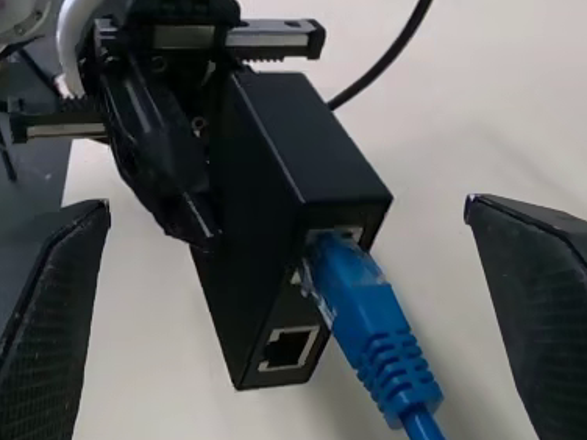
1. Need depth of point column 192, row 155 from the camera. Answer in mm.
149 mm
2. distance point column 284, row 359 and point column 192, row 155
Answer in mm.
53 mm
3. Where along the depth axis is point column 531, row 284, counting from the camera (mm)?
89 mm
